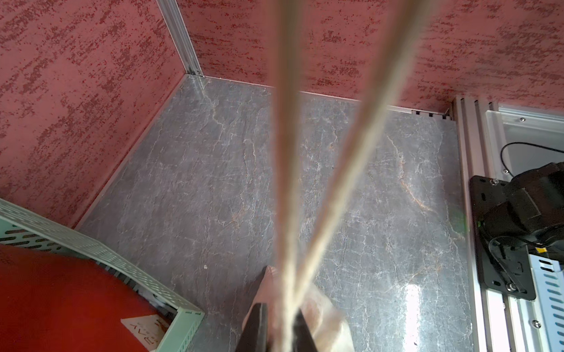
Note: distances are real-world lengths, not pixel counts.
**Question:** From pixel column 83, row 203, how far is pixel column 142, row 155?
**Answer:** About 6.0 inches.

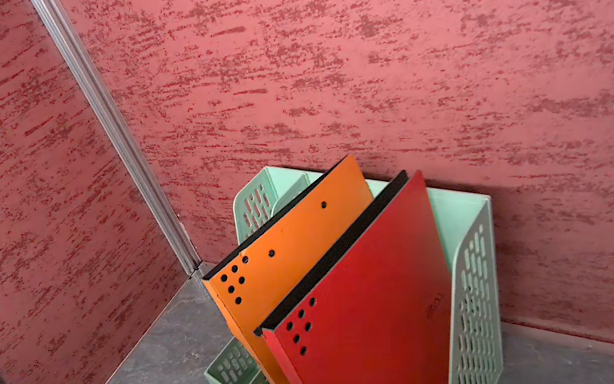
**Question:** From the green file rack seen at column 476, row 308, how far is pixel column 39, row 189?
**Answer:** About 28.2 inches.

